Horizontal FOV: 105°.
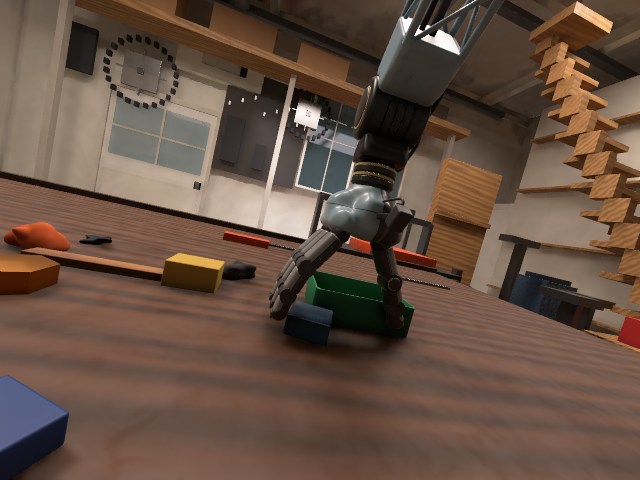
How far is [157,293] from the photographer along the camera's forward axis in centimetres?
35.4

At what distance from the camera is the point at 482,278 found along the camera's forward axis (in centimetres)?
450.1

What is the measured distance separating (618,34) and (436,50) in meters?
4.86

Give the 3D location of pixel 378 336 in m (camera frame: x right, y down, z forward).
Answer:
(0.093, 0.154, 0.394)

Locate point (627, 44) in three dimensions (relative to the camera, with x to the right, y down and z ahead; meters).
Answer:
(3.921, -2.493, 3.145)

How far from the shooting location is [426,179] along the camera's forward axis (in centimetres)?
484.1

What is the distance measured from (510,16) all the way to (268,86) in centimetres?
321.7

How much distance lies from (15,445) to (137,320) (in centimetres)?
17.0

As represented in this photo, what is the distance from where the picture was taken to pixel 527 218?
12.665ft

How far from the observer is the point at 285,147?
412.8cm

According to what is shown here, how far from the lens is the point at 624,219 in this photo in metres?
1.89

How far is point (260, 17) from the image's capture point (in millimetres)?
3421

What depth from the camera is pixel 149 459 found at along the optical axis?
143mm

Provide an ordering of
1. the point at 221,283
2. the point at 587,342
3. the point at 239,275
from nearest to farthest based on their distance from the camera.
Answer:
the point at 221,283 → the point at 239,275 → the point at 587,342

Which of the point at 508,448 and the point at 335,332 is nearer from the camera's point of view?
the point at 508,448

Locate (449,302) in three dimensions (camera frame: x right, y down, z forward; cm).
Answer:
(41.8, 20.1, 79.5)

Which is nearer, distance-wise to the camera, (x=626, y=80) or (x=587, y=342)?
(x=587, y=342)

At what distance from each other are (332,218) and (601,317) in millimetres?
4167

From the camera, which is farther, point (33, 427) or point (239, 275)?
point (239, 275)

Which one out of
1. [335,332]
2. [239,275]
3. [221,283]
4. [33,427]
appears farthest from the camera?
[239,275]

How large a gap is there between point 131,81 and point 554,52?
16.981 feet

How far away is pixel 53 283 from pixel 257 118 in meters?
4.25

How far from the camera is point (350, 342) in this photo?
35.0 cm
